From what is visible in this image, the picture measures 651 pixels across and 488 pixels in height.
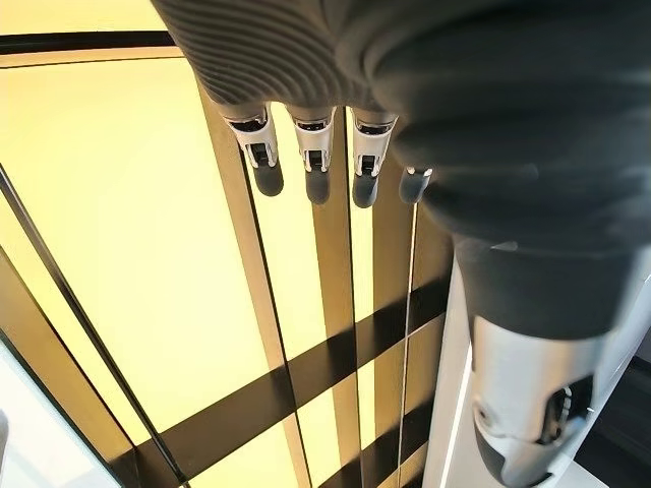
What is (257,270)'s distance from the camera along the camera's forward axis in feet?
2.382

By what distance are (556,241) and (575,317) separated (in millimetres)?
20

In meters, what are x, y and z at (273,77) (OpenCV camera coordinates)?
(-0.015, -0.046, 0.079)

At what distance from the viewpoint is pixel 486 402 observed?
0.094 meters

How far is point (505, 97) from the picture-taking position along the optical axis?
0.170 ft

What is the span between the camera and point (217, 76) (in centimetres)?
8.3

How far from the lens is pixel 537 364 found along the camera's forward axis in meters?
0.078

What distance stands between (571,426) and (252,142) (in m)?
0.144

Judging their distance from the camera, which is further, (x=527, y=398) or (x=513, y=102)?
(x=527, y=398)

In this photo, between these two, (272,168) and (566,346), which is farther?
(272,168)

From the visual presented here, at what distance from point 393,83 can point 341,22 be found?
1.4cm

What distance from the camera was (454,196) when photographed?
67 millimetres

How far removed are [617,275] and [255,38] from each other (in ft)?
0.290

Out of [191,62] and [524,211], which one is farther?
[191,62]

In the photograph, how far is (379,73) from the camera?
0.061 metres

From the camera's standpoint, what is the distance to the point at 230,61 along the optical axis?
7.7 centimetres

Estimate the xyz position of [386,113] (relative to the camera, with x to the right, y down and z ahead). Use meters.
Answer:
(0.021, -0.059, 0.126)

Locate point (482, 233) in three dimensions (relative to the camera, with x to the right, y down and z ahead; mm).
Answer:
(32, -6, 67)

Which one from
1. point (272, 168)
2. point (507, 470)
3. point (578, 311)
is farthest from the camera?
point (272, 168)

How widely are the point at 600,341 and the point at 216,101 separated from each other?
117 millimetres

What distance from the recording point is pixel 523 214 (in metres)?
0.061

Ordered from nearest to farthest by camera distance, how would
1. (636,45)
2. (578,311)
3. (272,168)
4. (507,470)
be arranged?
(636,45), (578,311), (507,470), (272,168)

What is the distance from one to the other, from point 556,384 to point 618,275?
0.033m
